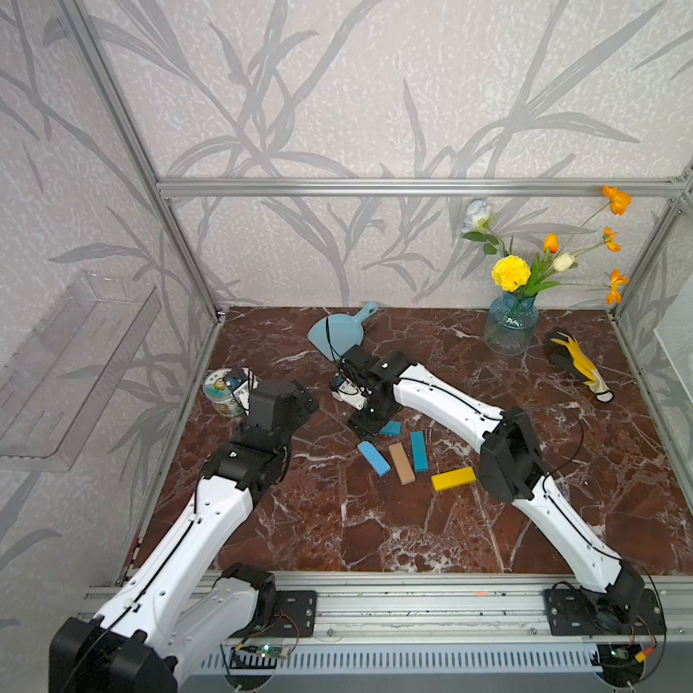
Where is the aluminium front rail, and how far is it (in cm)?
(431, 608), 76.7 cm
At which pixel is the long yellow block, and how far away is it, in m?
(442, 480), 0.911 m
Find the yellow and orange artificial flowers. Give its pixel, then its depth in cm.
(522, 265), 89.2 cm
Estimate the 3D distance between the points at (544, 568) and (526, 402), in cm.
37.1
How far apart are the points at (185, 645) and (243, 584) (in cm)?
15.8
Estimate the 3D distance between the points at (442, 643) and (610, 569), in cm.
31.3
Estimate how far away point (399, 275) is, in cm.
118.9
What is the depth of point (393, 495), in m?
0.891
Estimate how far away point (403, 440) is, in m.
0.967
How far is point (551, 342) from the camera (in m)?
1.134
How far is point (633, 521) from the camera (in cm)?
86.3
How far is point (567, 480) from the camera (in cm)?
91.4
